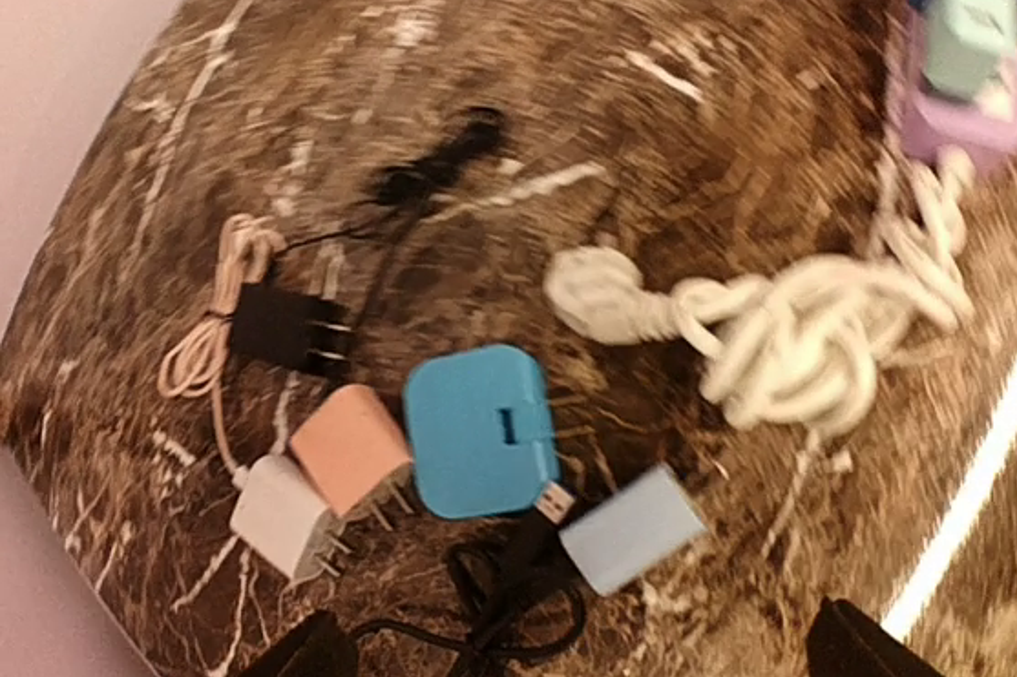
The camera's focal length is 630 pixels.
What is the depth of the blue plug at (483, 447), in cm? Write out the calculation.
True span ≈ 6.4 cm
Opposite edges: (468, 352), (494, 513)
Span in the image = √((494 - 468)² + (513 - 352)²) = 163 px
Depth = focal length × true span / span in the image = 630 × 6.4 / 163 = 24.7 cm
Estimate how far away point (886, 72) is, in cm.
24.4
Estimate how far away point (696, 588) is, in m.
0.222
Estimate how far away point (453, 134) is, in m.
0.290
